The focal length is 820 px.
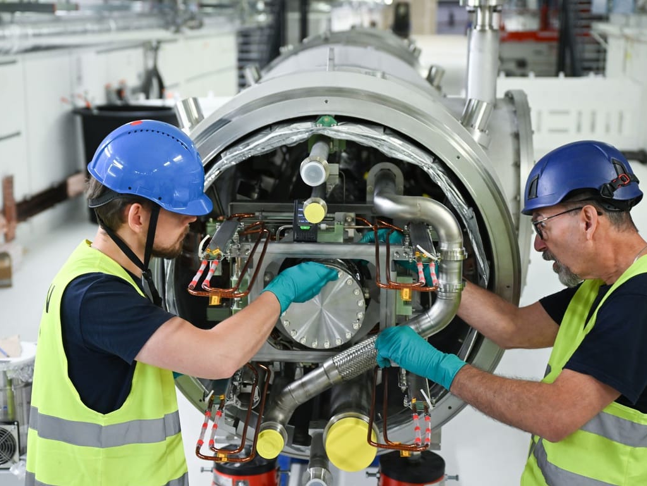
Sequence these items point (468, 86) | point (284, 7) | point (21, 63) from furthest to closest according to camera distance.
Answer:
point (284, 7) > point (21, 63) > point (468, 86)

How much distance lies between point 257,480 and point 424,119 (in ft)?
3.47

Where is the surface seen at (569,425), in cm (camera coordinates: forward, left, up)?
(156, -46, -34)

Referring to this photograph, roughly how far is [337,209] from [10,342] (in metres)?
1.05

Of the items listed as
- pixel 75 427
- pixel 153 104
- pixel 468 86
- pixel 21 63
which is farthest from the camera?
pixel 153 104

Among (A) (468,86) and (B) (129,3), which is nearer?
(A) (468,86)

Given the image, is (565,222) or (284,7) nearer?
(565,222)

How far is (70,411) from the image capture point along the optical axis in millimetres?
1508

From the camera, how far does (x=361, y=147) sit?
2794mm

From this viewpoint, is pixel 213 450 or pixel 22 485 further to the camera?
pixel 22 485

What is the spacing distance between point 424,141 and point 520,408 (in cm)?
61

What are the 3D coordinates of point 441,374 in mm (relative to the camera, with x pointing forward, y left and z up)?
(1723, -248, -276)

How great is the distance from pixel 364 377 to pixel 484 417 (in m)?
1.28

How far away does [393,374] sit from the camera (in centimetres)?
220

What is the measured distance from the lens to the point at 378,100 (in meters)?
1.83

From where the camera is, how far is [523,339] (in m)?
1.95

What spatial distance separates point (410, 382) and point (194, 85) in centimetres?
832

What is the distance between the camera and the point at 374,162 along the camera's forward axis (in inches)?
112

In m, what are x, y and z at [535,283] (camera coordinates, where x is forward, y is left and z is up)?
(4.87, -1.25, -0.24)

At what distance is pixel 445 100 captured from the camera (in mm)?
2579

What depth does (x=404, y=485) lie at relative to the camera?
6.89ft

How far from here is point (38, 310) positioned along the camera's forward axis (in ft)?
14.1

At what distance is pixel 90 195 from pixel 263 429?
24.9 inches
